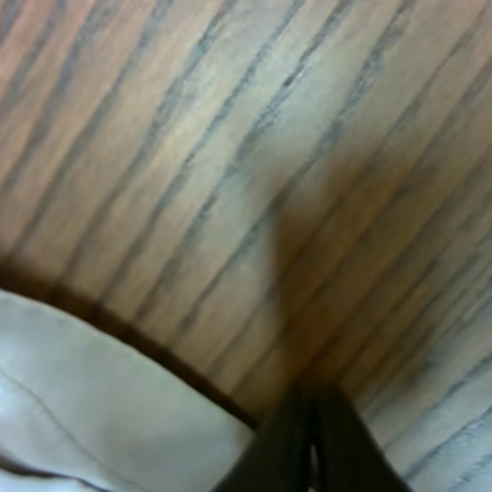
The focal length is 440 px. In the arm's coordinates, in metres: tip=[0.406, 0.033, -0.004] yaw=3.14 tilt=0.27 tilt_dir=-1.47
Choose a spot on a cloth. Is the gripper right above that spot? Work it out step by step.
Cloth: at (29, 407)
Spot straight below the gripper: (310, 400)
Offset right in the picture: about -0.061 m
Offset up in the picture: about -0.001 m
Picture right, in the arm's axes = (cos(yaw), sin(yaw)) = (cos(3.14), sin(3.14)) = (-1.000, 0.002)
Picture up, in the arm's axes = (-sin(yaw), cos(yaw)) = (-0.002, -1.000)
Move = offset right * picture right + offset up * picture up = -0.061 * (-1.000, 0.002) + (-0.001) * (-0.002, -1.000) = (0.061, 0.001) m
New position = tip + move = (0.406, 0.033) + (0.061, 0.001) = (0.467, 0.034) m
Distance to move = sqrt(0.061^2 + 0.001^2) = 0.061 m
Lined up (within 0.02 m)? 0.061 >= 0.02, so no
